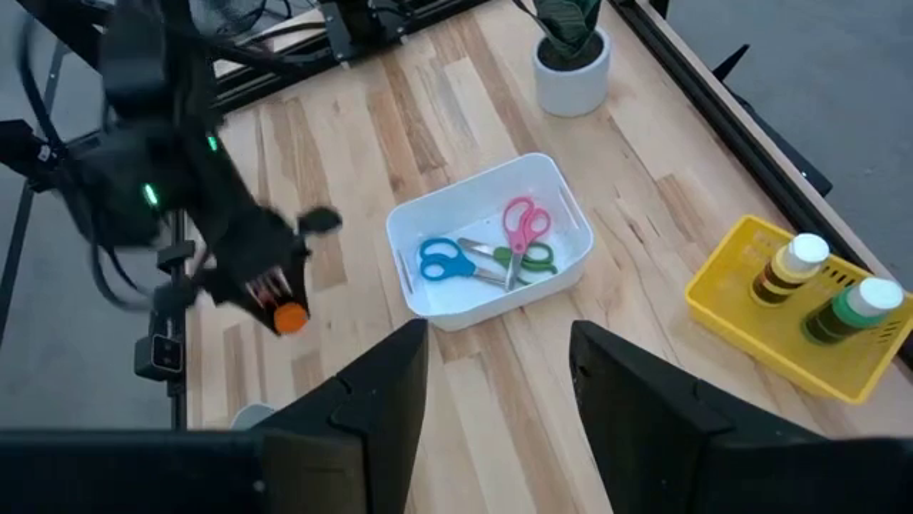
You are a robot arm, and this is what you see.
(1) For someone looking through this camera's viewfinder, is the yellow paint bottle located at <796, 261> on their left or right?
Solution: right
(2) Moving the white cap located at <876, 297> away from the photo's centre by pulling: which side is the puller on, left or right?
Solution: right
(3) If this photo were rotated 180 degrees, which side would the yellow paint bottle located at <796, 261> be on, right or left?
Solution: left
